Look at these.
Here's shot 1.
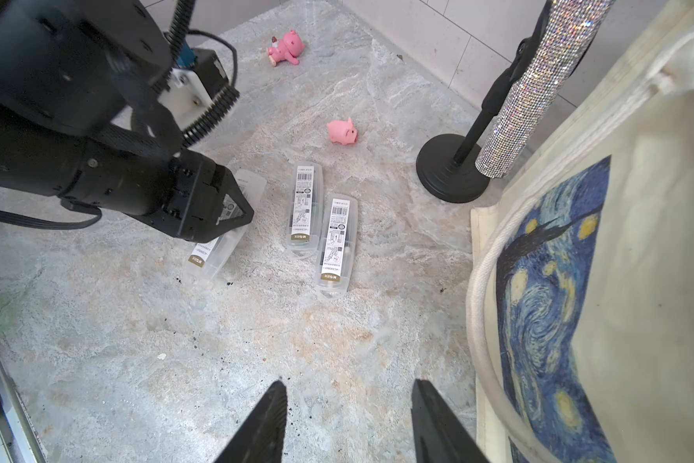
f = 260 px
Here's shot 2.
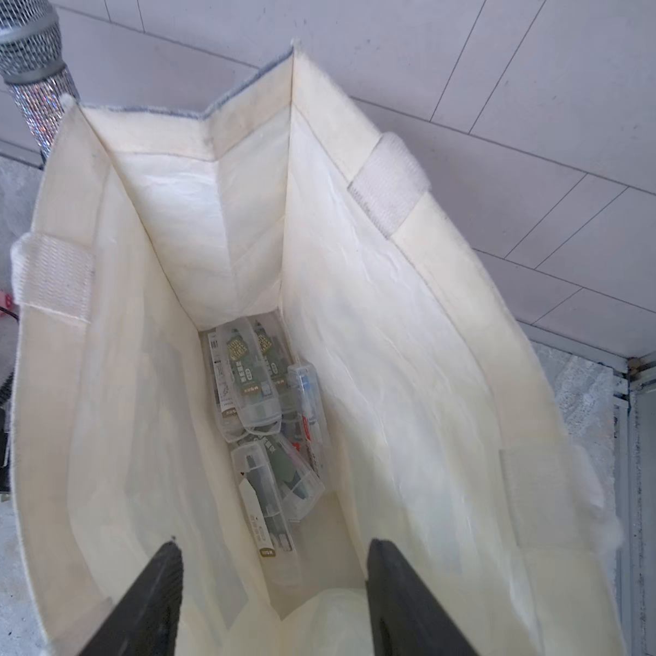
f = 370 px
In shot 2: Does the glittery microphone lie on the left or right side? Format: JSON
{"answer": "left"}
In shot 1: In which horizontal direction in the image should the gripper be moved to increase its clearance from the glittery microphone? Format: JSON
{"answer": "left"}
